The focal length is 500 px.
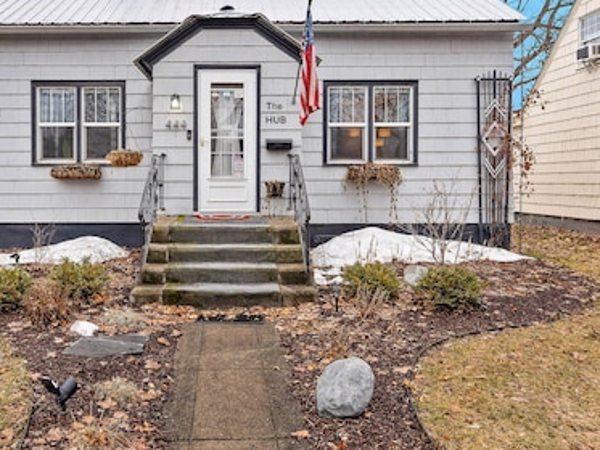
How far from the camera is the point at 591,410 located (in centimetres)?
389

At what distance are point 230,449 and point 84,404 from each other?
1148mm

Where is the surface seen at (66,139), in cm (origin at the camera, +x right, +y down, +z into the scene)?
(-441, -162, 890)

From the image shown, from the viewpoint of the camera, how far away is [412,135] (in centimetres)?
974

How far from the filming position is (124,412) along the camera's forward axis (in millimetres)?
3414

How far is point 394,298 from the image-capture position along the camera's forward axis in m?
6.20

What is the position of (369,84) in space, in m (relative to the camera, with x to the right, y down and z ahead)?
(1.26, -2.66, 9.56)

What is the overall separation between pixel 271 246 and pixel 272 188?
210cm

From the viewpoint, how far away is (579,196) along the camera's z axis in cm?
1392

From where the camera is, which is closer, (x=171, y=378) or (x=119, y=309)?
(x=171, y=378)

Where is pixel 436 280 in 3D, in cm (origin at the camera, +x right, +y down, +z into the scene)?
(146, 59, 585)

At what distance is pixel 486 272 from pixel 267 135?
3.98 metres

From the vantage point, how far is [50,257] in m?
7.73

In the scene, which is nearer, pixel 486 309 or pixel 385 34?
pixel 486 309

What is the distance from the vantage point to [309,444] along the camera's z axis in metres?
3.24

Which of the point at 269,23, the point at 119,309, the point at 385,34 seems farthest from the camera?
the point at 385,34

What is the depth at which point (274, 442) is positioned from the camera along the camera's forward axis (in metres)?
3.23

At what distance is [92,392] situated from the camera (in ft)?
11.9

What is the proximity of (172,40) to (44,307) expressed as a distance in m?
4.85

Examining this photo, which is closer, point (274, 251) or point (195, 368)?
point (195, 368)

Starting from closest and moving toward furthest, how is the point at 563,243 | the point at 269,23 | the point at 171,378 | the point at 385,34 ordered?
1. the point at 171,378
2. the point at 269,23
3. the point at 385,34
4. the point at 563,243

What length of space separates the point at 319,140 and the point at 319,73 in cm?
126

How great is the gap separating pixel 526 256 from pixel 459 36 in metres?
4.15
